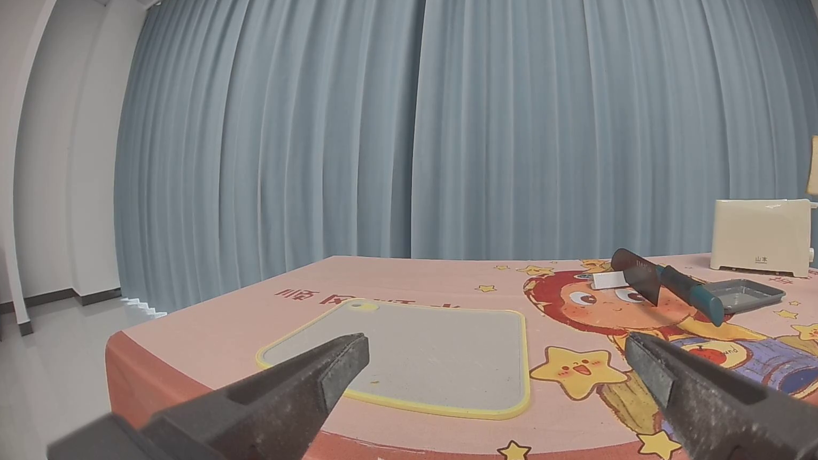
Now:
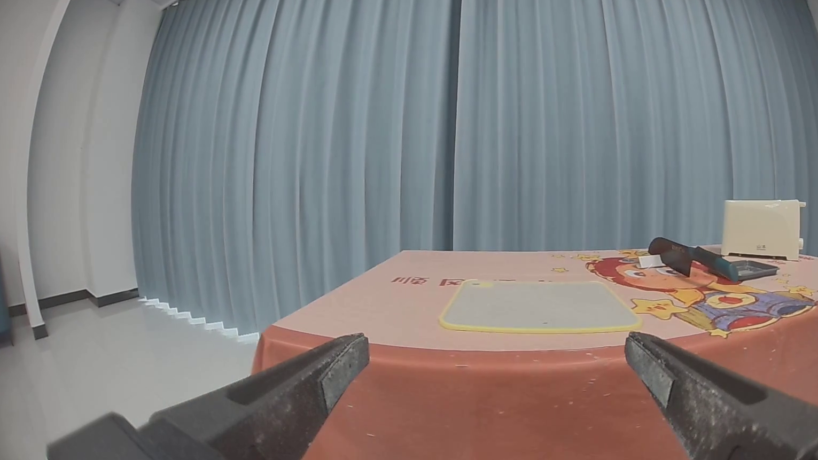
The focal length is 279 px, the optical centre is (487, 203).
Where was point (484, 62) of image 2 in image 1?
[449, 51]
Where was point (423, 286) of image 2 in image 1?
[303, 302]
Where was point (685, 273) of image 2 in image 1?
[652, 300]
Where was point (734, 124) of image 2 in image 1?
[730, 117]
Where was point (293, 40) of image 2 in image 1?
[261, 36]
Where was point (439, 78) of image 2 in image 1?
[401, 69]
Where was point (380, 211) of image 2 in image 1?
[338, 211]
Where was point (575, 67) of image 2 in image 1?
[549, 54]
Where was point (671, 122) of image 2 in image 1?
[659, 114]
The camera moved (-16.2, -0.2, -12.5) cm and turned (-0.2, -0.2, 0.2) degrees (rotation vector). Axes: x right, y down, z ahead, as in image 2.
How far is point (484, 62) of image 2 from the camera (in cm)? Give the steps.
In image 1: (449, 51)
Lens distortion: too large to triangulate
Depth by eye ≈ 133.8 cm
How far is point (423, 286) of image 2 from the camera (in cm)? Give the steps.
In image 1: (303, 302)
Lens distortion: too large to triangulate
Depth by eye ≈ 48.0 cm
